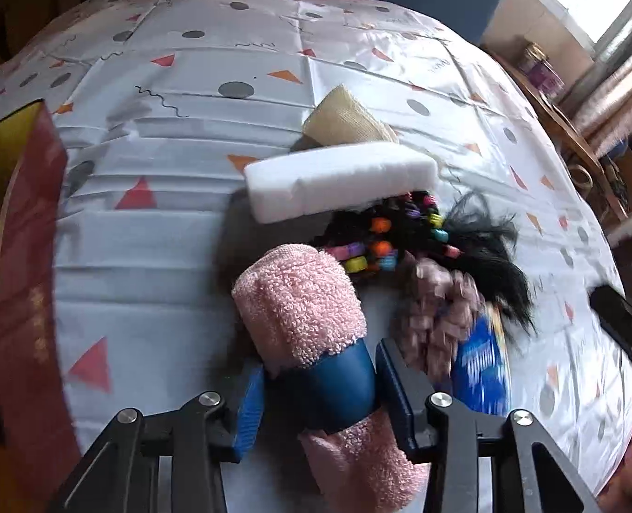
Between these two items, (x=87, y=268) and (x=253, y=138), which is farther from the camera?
(x=253, y=138)

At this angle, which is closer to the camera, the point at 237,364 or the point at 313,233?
the point at 237,364

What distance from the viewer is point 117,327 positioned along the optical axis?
10.9 cm

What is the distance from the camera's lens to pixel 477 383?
4.88 inches

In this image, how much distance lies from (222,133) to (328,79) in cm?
14.1

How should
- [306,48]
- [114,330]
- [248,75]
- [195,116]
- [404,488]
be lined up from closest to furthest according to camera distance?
[404,488], [114,330], [195,116], [248,75], [306,48]

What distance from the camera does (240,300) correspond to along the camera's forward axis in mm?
106

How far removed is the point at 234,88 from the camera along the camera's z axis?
0.676 ft

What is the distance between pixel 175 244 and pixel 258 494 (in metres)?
0.130

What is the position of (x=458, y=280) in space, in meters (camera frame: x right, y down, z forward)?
(0.073, 0.012, 0.134)

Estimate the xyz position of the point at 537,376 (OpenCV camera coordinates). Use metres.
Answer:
(0.186, 0.099, 0.170)

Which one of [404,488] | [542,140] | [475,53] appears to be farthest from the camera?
[475,53]

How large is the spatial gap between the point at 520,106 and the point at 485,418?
0.537m

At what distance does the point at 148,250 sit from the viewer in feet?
0.427

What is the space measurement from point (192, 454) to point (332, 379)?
5.0 cm

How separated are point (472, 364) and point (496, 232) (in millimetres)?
95

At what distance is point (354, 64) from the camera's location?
0.288 meters

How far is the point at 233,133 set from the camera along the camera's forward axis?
18.2 centimetres

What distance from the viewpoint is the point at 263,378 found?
0.098 metres

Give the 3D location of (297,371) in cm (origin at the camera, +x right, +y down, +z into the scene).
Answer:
(-0.6, 3.8, 9.0)

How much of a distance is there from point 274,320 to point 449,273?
0.321ft

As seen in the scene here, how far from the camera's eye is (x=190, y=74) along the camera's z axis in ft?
0.667

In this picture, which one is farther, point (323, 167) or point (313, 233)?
point (313, 233)
